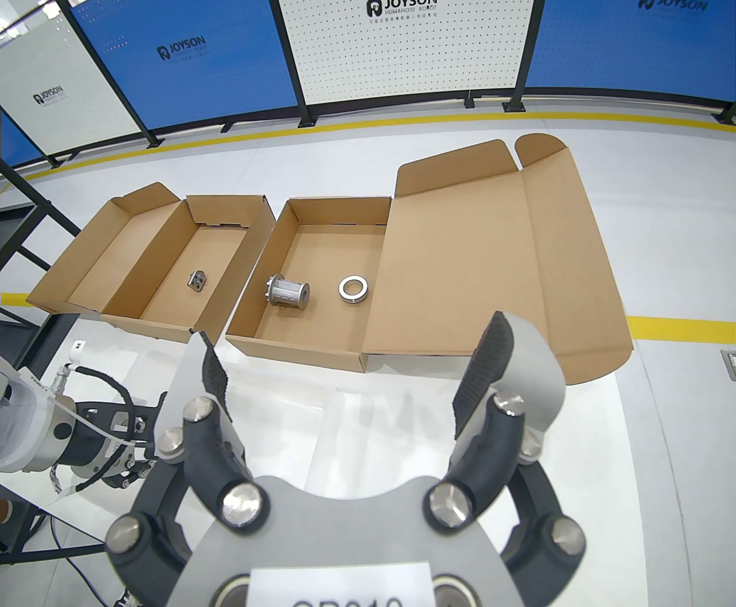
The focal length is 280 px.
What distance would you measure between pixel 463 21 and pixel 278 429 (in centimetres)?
154.4

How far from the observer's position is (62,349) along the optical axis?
0.526m

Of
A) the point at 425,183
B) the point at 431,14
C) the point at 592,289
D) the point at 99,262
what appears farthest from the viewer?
the point at 431,14

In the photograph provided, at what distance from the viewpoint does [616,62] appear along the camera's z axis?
117.7cm

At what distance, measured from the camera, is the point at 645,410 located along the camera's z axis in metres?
0.659

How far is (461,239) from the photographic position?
0.377 meters

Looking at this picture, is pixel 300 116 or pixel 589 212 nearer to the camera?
pixel 589 212

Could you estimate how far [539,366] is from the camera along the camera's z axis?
0.078 metres

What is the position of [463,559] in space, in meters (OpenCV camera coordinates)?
(0.020, 0.049, 0.051)

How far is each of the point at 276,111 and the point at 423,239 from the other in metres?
1.559

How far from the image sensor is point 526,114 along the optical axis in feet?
4.306

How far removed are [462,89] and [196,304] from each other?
1486 millimetres

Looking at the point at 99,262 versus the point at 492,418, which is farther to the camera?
the point at 99,262

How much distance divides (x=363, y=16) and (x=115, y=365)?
148.8 centimetres

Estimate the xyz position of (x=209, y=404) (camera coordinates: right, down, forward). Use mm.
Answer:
(-42, 29, 79)

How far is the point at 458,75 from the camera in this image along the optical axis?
121.2 centimetres

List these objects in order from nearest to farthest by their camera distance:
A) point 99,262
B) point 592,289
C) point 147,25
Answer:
point 592,289
point 99,262
point 147,25

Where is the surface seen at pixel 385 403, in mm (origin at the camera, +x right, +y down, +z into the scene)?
(37, 139, 380)

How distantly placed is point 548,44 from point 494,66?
377 millimetres

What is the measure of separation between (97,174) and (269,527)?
2.570 meters

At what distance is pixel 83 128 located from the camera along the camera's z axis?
1883 millimetres

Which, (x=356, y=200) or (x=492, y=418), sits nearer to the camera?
(x=492, y=418)

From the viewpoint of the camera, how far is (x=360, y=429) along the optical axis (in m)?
0.369
